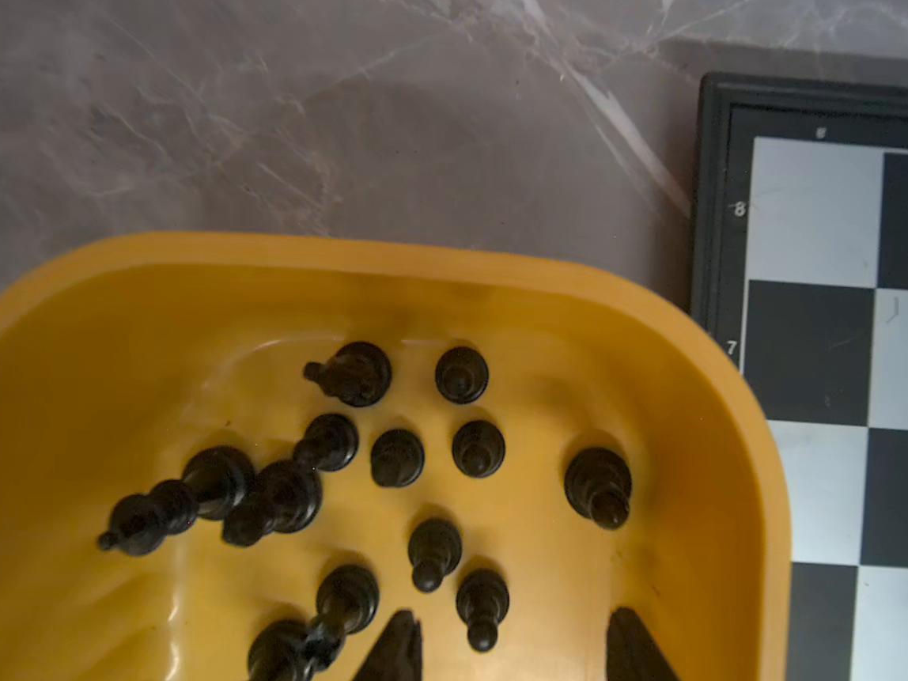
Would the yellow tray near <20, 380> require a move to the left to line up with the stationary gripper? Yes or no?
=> no
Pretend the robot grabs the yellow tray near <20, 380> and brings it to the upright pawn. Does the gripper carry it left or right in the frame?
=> right
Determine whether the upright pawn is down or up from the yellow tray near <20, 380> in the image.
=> down
